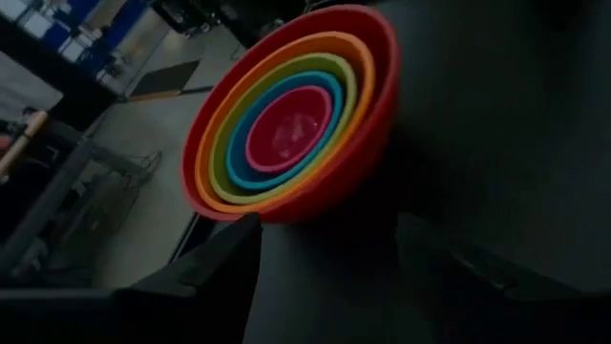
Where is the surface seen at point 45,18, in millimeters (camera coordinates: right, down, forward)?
(-2888, -1718, 3366)

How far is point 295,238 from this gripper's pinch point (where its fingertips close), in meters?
0.245

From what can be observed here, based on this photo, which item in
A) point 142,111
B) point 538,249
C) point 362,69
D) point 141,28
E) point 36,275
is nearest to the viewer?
point 538,249

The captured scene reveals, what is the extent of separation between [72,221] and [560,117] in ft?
10.098

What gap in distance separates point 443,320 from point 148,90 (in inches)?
157.77

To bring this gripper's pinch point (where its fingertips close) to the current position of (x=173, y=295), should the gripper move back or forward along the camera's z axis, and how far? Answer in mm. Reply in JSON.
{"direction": "back", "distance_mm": 62}

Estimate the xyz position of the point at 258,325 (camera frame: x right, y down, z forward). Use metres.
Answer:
(-0.051, 0.154, 0.316)

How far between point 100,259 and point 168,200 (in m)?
0.654

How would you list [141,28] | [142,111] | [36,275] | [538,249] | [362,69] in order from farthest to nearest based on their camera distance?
[141,28]
[142,111]
[36,275]
[362,69]
[538,249]

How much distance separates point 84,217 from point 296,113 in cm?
283.2

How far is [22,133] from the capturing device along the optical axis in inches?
68.75

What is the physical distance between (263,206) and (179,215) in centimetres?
177.8

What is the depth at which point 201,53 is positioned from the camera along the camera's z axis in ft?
10.509

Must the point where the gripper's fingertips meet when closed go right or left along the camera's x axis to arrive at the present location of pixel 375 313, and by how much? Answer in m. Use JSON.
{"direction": "right", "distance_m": 0.047}

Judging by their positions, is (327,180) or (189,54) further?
(189,54)

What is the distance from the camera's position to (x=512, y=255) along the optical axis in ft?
0.752

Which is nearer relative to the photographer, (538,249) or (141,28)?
(538,249)

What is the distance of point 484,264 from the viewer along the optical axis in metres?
0.070

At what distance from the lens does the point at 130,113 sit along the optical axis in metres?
3.429

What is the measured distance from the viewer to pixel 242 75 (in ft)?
1.268

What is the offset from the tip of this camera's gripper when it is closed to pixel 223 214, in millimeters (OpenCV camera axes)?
(-84, 15, 161)

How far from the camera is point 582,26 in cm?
28.9

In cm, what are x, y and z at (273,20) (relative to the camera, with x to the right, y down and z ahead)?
(-25.8, -115.5, 230.2)

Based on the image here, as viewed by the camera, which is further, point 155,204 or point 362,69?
point 155,204

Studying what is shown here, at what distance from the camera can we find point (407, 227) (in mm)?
99

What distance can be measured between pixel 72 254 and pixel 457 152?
2905mm

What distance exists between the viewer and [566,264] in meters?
0.210
